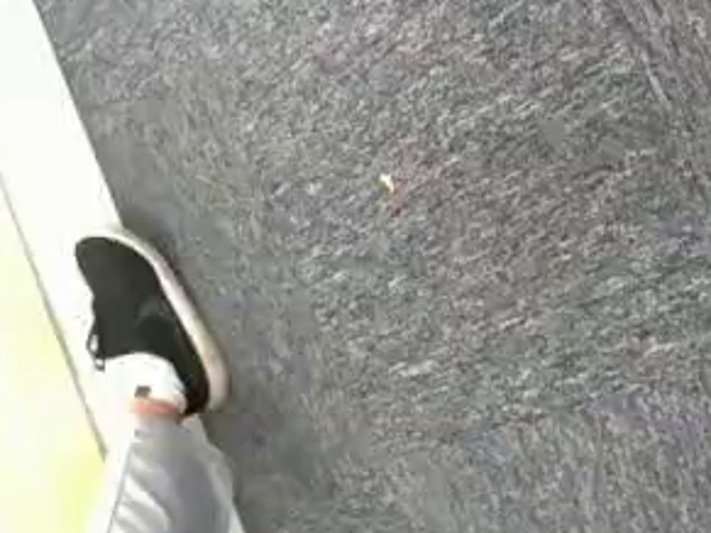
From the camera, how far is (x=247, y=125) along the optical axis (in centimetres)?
93.1

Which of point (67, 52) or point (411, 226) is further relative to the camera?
point (67, 52)

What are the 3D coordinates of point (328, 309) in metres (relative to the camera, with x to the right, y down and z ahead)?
(-0.022, 0.035, 0.911)

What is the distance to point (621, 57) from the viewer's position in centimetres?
62.5

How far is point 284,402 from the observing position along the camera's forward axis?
0.999 meters

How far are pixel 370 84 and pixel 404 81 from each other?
0.037 m

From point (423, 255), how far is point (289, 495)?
1.122 ft

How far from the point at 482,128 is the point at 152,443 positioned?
1.598 ft

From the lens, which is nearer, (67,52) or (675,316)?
(675,316)

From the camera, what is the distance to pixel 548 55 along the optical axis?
66.6 centimetres

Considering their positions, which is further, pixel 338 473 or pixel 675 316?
pixel 338 473

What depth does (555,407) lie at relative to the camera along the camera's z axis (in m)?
0.746

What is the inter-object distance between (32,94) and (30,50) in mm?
48

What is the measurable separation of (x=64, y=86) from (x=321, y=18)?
1.477ft

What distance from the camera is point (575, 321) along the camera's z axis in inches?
27.91

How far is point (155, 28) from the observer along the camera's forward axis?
0.998m

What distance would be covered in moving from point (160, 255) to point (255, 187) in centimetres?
19.8

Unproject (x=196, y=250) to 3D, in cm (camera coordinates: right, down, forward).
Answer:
(-15.3, -1.7, 104.5)

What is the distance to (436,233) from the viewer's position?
78.6 centimetres

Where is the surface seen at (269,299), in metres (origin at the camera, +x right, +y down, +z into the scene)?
(-0.076, 0.028, 0.975)

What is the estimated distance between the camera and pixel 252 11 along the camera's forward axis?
2.886 ft
